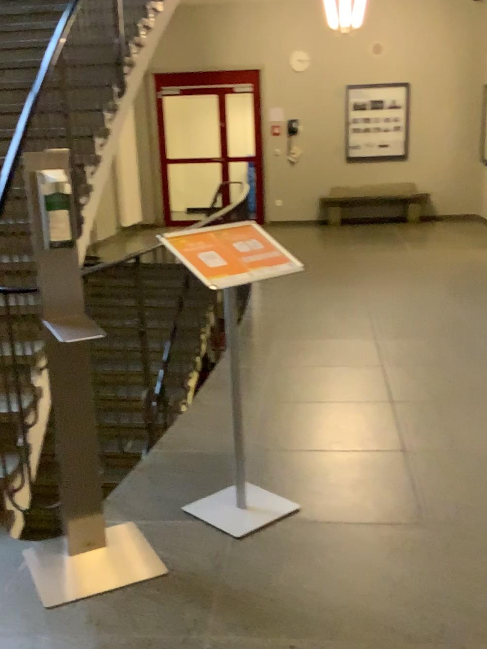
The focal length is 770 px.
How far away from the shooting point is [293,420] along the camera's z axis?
3803mm

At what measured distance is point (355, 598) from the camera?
2314 millimetres

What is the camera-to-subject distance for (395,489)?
119 inches

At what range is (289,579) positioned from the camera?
243cm

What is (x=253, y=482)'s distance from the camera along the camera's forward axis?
3.15 m

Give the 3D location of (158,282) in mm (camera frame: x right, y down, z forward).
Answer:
(-402, -200, 3663)

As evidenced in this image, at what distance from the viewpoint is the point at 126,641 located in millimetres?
2142

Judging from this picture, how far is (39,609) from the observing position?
2318 mm

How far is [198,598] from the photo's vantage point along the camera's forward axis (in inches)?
92.2

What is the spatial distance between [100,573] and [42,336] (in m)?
0.80

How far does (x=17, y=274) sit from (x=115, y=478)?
2.94 feet

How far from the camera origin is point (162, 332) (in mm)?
3714

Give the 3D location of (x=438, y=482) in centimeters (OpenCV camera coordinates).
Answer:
(79, 64, 308)

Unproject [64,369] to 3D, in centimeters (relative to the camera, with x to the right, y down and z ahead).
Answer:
(-58, 15, 247)

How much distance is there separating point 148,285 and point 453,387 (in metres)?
1.79
